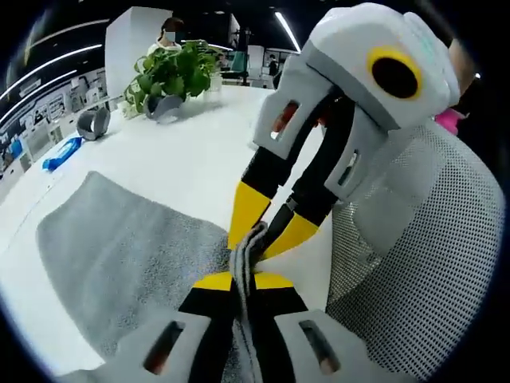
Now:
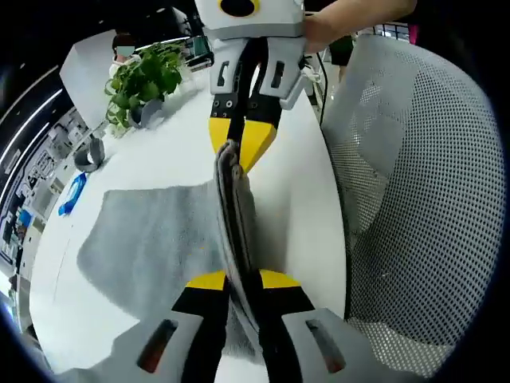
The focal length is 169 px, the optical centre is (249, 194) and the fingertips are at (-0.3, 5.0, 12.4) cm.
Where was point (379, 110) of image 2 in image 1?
[388, 183]
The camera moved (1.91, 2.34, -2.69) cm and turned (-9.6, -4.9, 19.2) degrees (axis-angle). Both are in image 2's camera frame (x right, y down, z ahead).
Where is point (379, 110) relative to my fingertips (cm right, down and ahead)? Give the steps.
In image 1: (388, 183)
Lens distortion: too large to triangulate
Depth: about 13.7 cm
Right of the camera: about 15.6 cm
Down from the camera: about -10.0 cm
Offset = (right, down, depth) - fingertips = (15.6, -10.0, 13.7) - (-0.3, 5.0, 12.4) = (15.9, -15.0, 1.3) cm
Between the fingers? no
